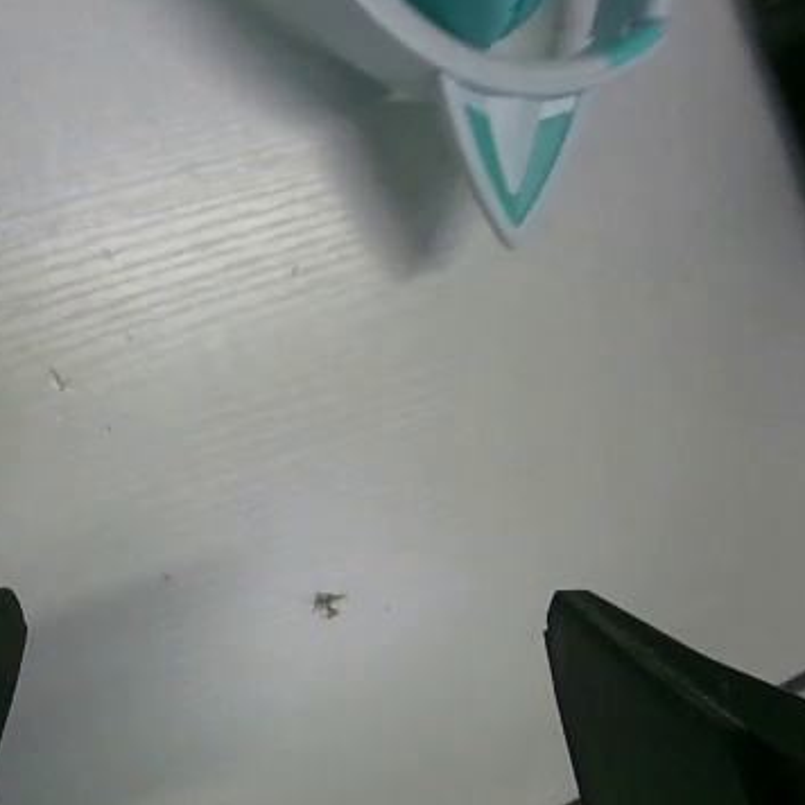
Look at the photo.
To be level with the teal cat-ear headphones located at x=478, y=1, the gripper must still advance 15.8 centimeters.
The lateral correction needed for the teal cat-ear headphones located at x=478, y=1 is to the right.
